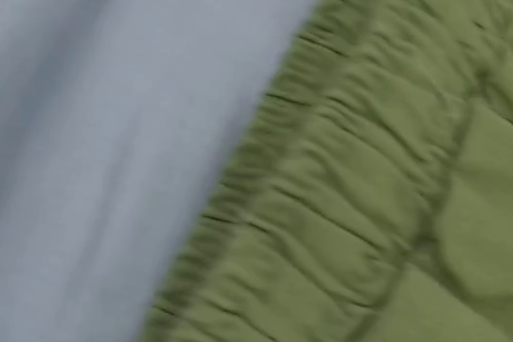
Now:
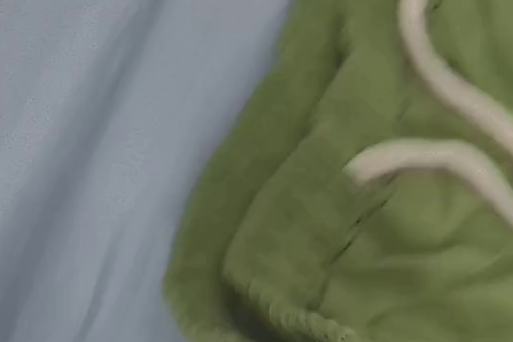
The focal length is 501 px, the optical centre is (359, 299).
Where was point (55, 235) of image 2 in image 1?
[49, 120]
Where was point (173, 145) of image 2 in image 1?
[199, 24]
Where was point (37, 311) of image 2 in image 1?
[23, 223]
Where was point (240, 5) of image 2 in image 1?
out of view
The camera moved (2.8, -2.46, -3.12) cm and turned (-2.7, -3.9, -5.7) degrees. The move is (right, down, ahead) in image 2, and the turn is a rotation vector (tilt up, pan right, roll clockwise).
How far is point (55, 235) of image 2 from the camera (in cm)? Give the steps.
Match in image 1: (49, 120)
Lens distortion: too large to triangulate
Depth by eye ≈ 10.9 cm
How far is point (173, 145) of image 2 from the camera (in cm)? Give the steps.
Match in image 1: (199, 24)
Lens distortion: too large to triangulate
Depth by eye ≈ 12.5 cm
